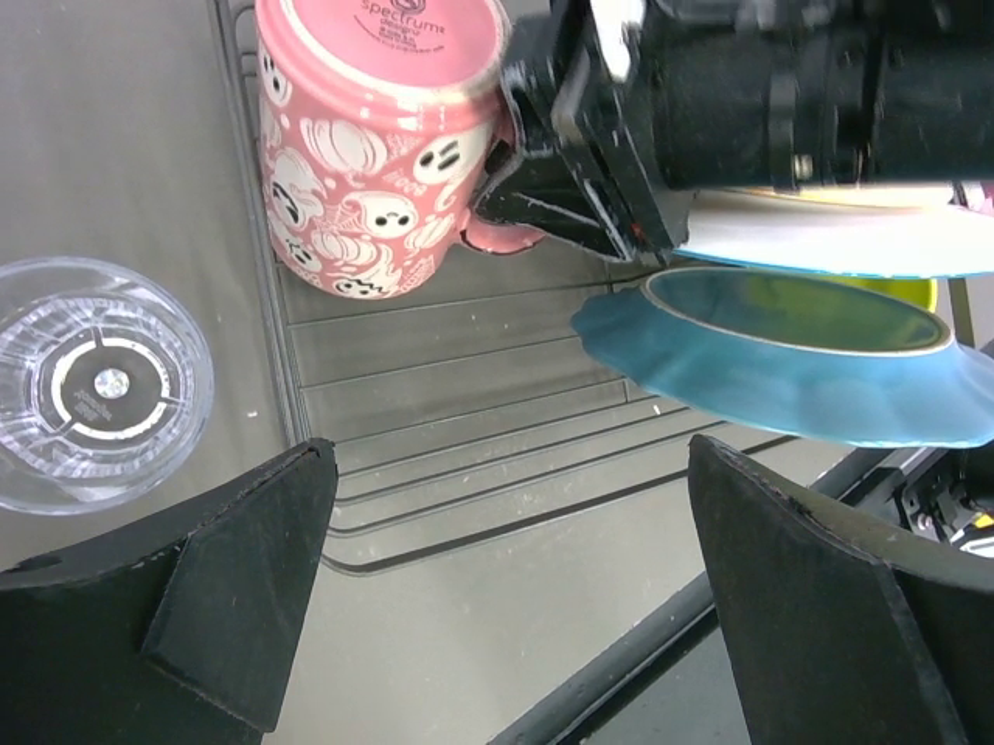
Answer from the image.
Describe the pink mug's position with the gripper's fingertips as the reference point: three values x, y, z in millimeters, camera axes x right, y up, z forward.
(-39, 101, 35)
